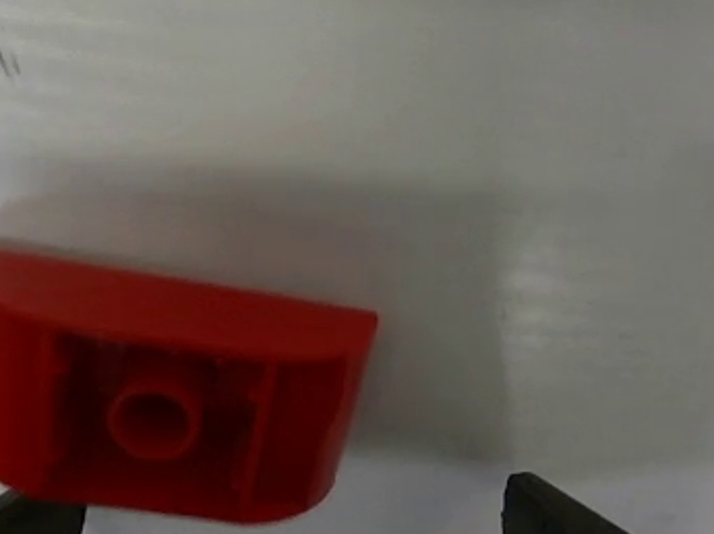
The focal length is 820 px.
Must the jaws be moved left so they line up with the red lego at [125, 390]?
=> yes
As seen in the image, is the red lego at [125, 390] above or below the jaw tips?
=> above
